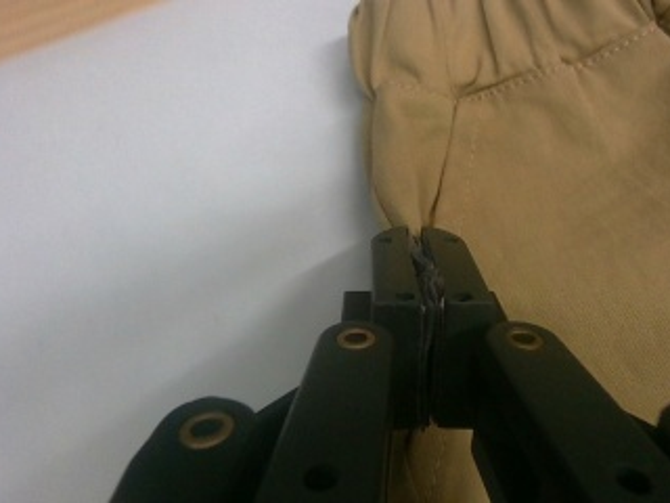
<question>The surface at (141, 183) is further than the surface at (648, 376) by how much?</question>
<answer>~3.6 cm</answer>
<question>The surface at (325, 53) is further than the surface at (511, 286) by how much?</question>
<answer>~3.6 cm</answer>
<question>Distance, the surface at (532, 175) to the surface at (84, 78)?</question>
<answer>~14.5 cm</answer>
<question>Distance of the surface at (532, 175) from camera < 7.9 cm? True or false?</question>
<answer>false</answer>
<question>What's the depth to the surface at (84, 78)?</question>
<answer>~15.0 cm</answer>
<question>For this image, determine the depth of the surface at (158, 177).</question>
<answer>~13.3 cm</answer>
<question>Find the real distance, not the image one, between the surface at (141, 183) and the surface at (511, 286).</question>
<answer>~10.6 cm</answer>
